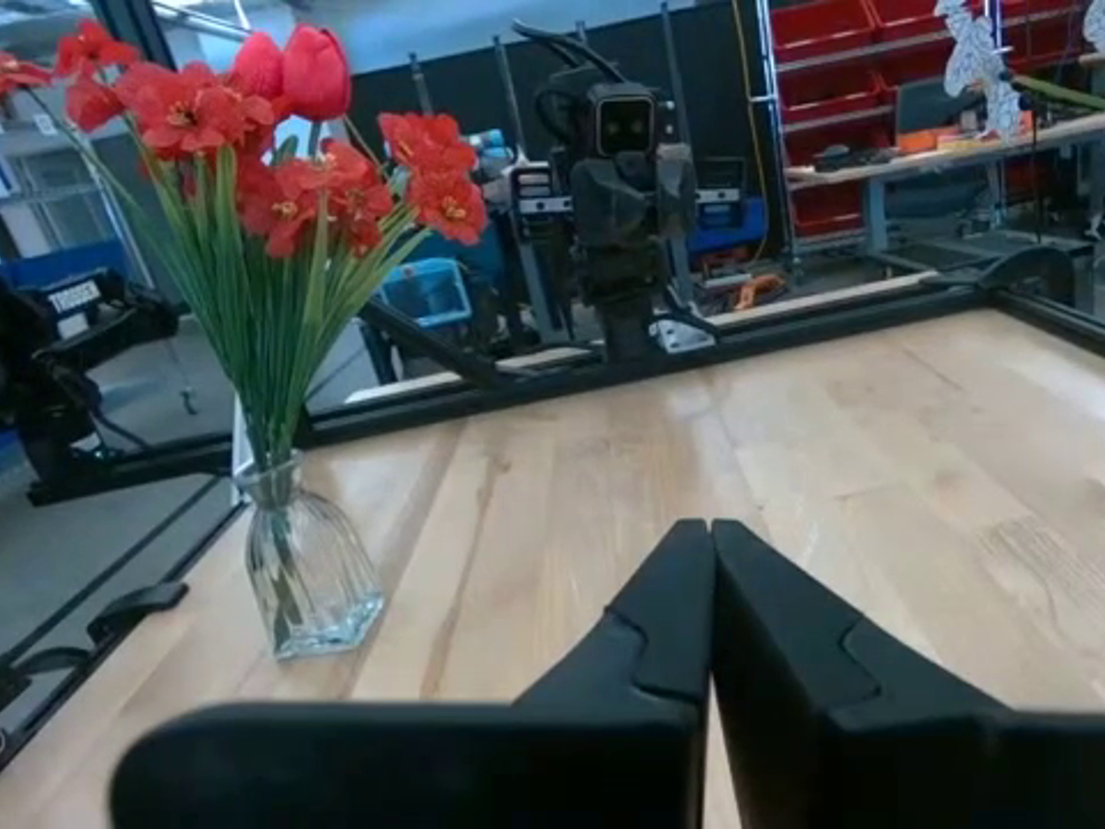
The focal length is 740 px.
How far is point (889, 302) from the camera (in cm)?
77.6
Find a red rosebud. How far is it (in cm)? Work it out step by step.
Pixel: (314, 65)
Edge pixels: (284, 73), (348, 73)
Size in pixels = 348 - 284 = 64 px
True size ≈ 2.9 cm
Distance from the camera = focal length * true size / size in pixels = 740 * 2.9 / 64 = 33.5 cm
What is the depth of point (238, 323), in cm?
35.5
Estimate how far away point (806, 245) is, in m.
3.991
